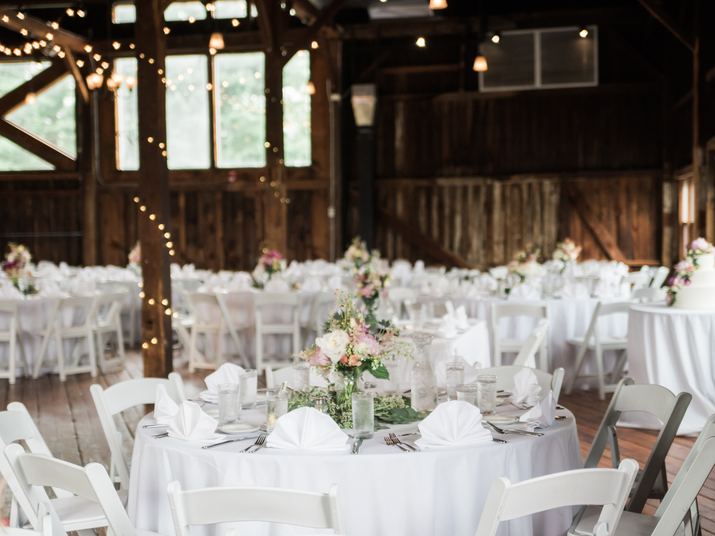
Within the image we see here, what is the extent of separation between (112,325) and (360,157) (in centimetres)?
636

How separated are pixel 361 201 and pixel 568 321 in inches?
269

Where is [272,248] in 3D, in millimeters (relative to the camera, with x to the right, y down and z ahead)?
(-1224, -276, 10006)

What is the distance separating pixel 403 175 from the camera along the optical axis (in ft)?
44.0

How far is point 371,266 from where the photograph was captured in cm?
803

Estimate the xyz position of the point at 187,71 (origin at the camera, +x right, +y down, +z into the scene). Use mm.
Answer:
(-3420, -3956, 13962)

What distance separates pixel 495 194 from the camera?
42.9 feet

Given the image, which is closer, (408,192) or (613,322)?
(613,322)

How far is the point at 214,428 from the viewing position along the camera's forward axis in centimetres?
254

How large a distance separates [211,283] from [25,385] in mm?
2418

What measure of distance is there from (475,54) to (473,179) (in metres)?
2.32

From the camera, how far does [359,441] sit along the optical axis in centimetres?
246

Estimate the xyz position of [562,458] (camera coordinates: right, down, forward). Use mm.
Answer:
(766, 711, 2597)

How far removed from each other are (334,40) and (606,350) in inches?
331

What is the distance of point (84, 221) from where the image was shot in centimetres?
1420

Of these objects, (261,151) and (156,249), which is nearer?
(156,249)

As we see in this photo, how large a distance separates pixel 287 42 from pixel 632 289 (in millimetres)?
8046

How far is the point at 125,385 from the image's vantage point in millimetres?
3156

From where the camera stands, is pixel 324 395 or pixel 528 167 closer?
pixel 324 395

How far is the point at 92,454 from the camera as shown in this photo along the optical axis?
15.5ft

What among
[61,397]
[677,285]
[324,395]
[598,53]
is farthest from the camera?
[598,53]

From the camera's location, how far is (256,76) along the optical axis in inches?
545

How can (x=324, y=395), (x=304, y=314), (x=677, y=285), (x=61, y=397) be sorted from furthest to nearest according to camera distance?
(x=304, y=314)
(x=61, y=397)
(x=677, y=285)
(x=324, y=395)
